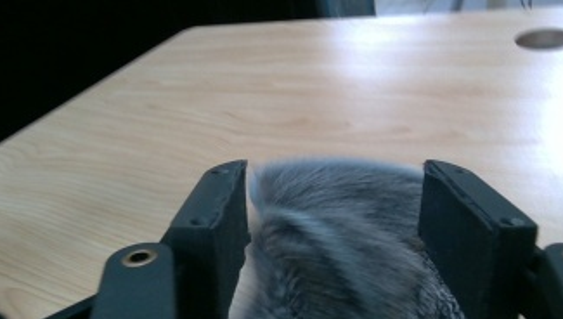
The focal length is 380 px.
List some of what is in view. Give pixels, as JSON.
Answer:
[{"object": "fuzzy cloth", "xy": [340, 252]}]

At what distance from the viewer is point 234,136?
0.346m

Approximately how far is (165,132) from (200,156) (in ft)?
0.251

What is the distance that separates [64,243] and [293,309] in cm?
20.7

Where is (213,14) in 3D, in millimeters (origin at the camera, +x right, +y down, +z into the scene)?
(-276, -597, 1580)

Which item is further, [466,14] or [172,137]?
[466,14]

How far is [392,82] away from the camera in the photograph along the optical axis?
0.348 meters

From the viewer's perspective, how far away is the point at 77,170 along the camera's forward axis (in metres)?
0.374

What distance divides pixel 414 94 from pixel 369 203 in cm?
18.7

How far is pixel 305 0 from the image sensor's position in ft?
4.769

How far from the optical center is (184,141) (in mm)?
362

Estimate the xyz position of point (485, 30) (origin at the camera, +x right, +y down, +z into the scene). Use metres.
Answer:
(0.215, -0.136, 0.384)

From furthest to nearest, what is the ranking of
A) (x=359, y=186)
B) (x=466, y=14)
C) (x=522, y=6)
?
(x=522, y=6) > (x=466, y=14) > (x=359, y=186)

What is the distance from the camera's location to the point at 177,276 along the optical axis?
6.5 centimetres

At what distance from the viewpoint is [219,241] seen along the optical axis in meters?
0.074

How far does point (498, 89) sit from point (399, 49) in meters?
0.131

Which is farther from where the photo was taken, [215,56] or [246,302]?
[215,56]

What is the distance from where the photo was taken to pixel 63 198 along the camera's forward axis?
1.114ft
